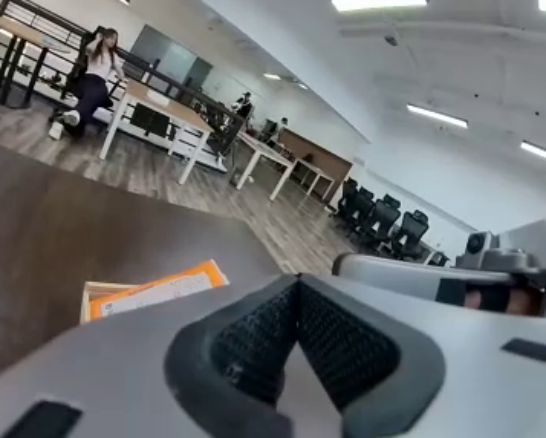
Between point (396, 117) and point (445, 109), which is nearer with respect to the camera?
point (445, 109)

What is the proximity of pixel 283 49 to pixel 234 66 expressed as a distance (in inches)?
102.51

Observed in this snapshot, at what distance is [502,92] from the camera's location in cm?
208.6

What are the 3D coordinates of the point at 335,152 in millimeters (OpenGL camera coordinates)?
(1522, 1590, -5305)

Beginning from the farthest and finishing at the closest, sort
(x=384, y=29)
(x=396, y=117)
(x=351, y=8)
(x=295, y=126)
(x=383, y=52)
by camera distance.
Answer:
(x=295, y=126) → (x=396, y=117) → (x=383, y=52) → (x=384, y=29) → (x=351, y=8)

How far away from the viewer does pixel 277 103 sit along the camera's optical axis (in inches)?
222.85

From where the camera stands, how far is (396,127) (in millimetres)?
4708

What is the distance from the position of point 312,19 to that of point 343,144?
299.0 cm

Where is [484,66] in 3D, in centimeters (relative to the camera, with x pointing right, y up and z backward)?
(287.1, 191.1, -193.2)

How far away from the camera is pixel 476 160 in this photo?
351.1 centimetres

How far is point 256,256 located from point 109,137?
212.2 cm

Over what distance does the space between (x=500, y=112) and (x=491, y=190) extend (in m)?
1.577

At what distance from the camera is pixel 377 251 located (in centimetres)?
426.7

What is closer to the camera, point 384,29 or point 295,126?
point 384,29

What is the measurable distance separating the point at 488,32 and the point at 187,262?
139.73 inches

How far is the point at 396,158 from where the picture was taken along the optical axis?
185.68 inches

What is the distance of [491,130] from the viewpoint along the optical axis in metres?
2.973

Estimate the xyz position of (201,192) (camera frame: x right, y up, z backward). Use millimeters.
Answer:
(-850, 297, -2692)

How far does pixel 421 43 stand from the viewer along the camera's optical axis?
7.644ft

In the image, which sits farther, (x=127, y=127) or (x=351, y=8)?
(x=127, y=127)

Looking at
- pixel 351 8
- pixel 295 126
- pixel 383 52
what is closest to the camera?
pixel 351 8

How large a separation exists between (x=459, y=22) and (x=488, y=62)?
2.410 ft

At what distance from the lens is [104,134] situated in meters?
2.390
